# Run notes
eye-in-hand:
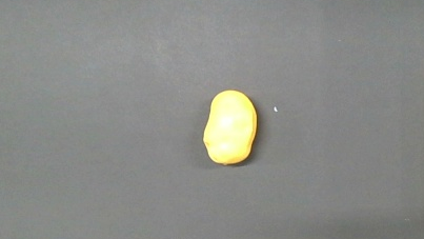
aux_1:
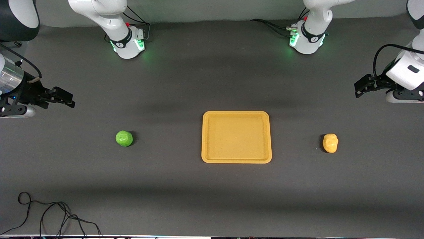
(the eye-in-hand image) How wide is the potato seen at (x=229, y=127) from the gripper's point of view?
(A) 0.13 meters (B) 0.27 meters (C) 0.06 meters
(C) 0.06 meters
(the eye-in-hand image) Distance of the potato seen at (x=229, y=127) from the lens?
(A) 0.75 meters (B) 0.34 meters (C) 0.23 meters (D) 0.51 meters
(D) 0.51 meters
